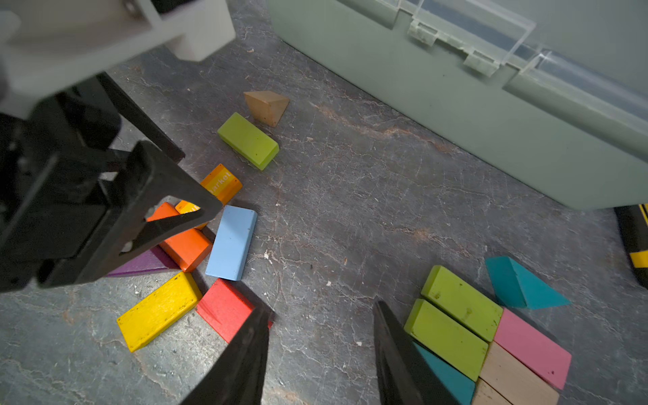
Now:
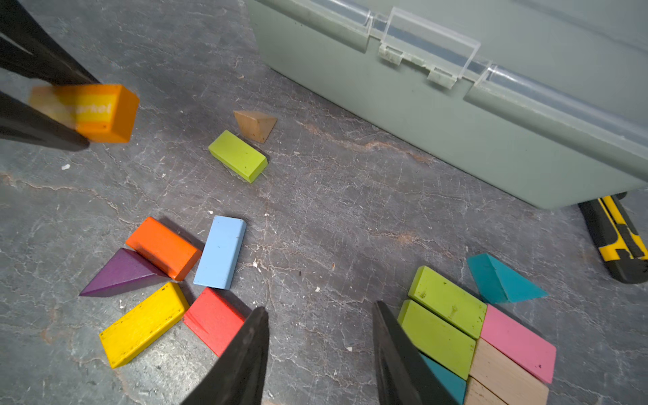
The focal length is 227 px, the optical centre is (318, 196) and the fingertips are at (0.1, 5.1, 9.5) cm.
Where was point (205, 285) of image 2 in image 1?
[216, 276]
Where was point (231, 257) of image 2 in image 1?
[242, 249]
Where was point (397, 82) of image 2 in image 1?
[427, 64]
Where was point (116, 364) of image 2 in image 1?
[134, 348]
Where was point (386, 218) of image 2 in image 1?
[402, 213]
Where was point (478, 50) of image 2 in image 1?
[531, 32]
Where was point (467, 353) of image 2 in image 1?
[478, 356]
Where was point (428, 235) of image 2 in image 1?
[445, 232]
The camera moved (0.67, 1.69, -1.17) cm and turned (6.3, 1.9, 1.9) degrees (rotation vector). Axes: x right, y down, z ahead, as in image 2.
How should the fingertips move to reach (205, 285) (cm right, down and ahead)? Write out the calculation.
Match in image 1: (216, 276)
Lens distortion: small
With the camera's turn undone = (216, 276) rotated by (-6.3, -1.9, -1.9) degrees = (205, 311)
Disparity in y = 311 − 285 = 26 px
Pixels from centre = 311 − 196 = 115 px
Depth = (focal length × move down − pixels from centre × move ahead) ÷ disparity = (227 × 1.69 − 115 × (-1.17)) ÷ 26 = (383.63 − (-134.55)) ÷ 26 = 518.18 ÷ 26 = 19.9 cm
Right of the camera ≈ -9.9 cm
Down from the camera ≈ 7.4 cm
Offset = (right, down, depth) − fingertips = (-9.9, 7.4, 19.9) − (0.1, 5.1, 9.5) = (-10.0, 2.3, 10.4) cm
Between the fingers? no
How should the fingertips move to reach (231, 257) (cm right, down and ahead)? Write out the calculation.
Match in image 1: (242, 249)
Lens distortion: small
With the camera's turn undone = (242, 249) rotated by (-6.3, -1.9, -1.9) degrees = (233, 280)
Disparity in y = 280 − 257 = 23 px
Pixels from centre = 280 − 196 = 84 px
Depth = (focal length × move down − pixels from centre × move ahead) ÷ disparity = (227 × 1.69 − 84 × (-1.17)) ÷ 23 = (383.63 − (-98.28)) ÷ 23 = 481.91 ÷ 23 = 21.0 cm
Right of the camera ≈ -8.0 cm
Down from the camera ≈ 5.3 cm
Offset = (right, down, depth) − fingertips = (-8.0, 5.3, 21.0) − (0.1, 5.1, 9.5) = (-8.1, 0.2, 11.5) cm
Between the fingers? no
